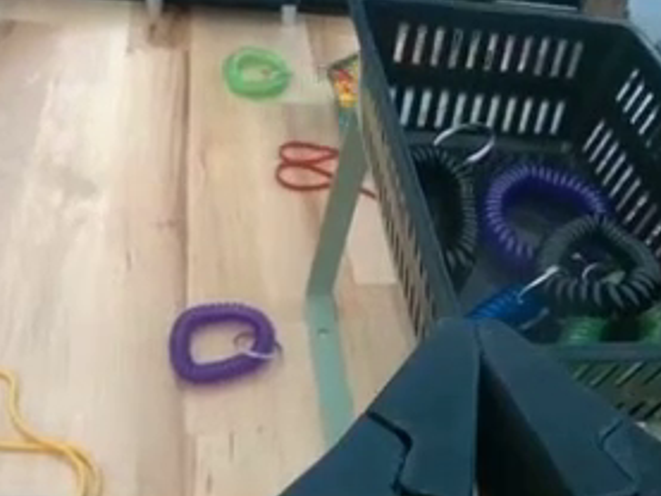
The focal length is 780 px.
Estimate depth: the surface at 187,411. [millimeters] 377 millimeters.
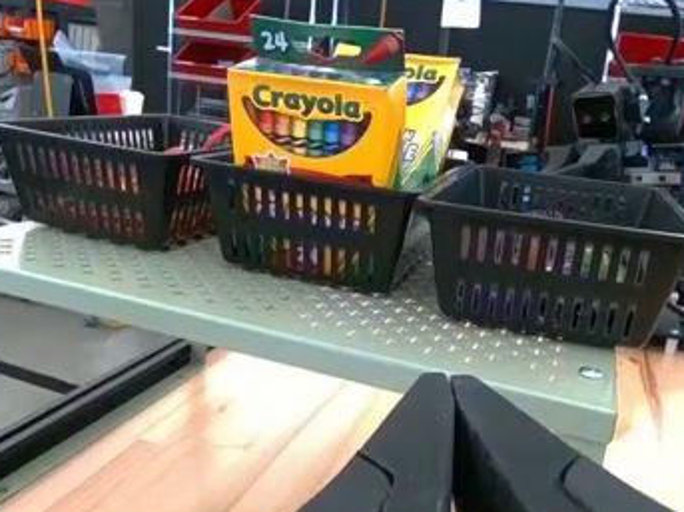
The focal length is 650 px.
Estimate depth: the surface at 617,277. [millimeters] 247 millimeters.
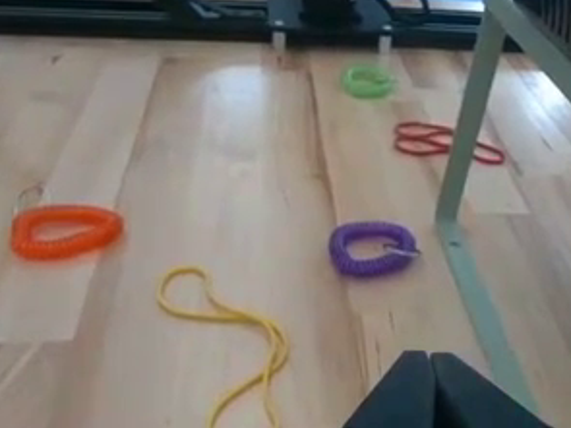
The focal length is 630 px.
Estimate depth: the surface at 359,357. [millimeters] 307 millimeters.
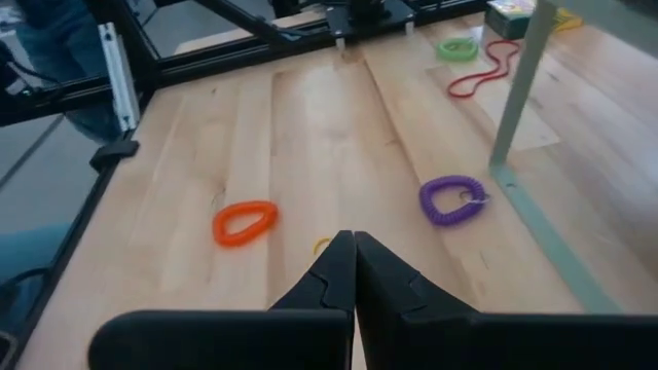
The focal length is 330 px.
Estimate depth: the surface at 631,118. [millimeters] 301 millimeters.
